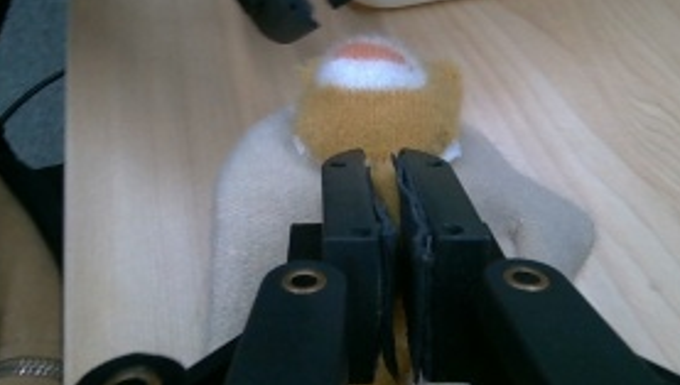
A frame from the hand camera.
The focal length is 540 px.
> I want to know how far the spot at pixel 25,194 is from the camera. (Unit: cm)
29.8
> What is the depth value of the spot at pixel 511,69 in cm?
26.9
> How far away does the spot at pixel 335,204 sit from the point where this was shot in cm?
8.9
